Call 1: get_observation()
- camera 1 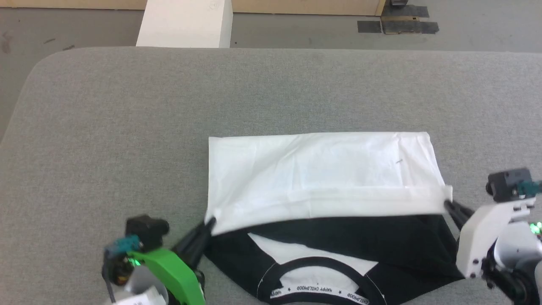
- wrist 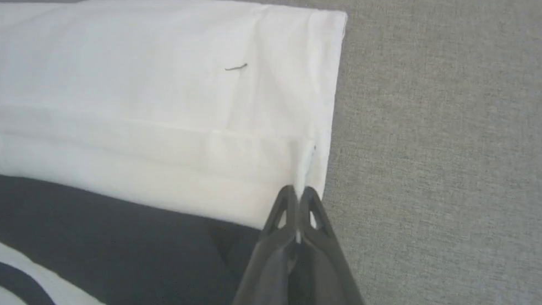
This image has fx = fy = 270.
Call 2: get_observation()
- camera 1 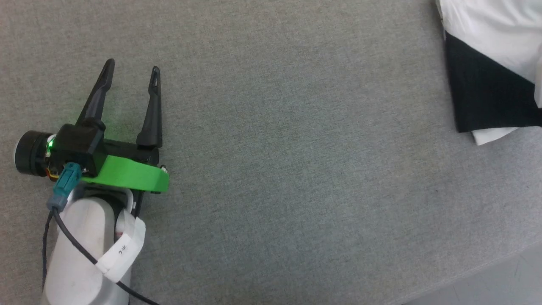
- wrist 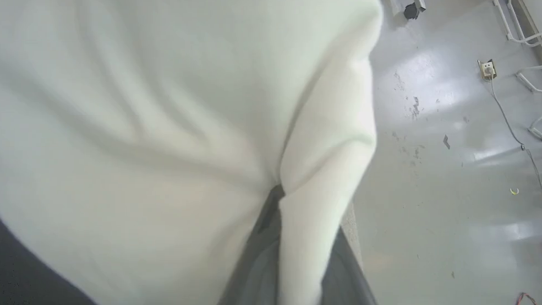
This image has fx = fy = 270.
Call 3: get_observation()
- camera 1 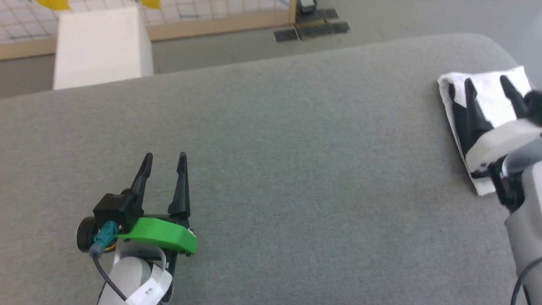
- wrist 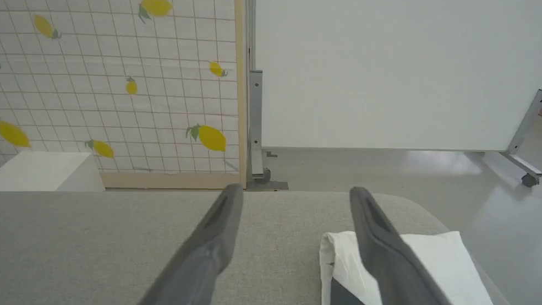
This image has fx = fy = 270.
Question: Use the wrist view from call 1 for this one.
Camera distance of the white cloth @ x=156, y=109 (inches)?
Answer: The range from the camera to the white cloth @ x=156, y=109 is 6.0 in.

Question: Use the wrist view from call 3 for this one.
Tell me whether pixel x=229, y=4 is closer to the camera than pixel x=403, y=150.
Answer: Yes.

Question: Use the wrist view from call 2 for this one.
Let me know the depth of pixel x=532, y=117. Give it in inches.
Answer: From where the picture was taken, pixel x=532, y=117 is about 64.9 in away.

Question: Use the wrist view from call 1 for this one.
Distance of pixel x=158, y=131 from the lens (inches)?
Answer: Pixel x=158, y=131 is at a depth of 5.9 in.

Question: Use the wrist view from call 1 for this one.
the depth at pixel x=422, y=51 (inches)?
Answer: The scene depth at pixel x=422, y=51 is 6.8 in.

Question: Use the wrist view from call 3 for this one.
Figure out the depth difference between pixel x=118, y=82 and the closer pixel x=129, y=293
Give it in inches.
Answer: From the camera, pixel x=118, y=82 is more distant than pixel x=129, y=293 by 19.5 in.

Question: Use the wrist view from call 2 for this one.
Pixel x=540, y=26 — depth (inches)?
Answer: Relative to the camera, pixel x=540, y=26 sits at a depth of 78.1 in.

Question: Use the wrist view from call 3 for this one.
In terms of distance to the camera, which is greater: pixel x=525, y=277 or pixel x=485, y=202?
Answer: Comparing pixel x=485, y=202 and pixel x=525, y=277, the more distant object is pixel x=485, y=202.

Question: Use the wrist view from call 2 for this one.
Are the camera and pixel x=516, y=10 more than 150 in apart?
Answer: No.

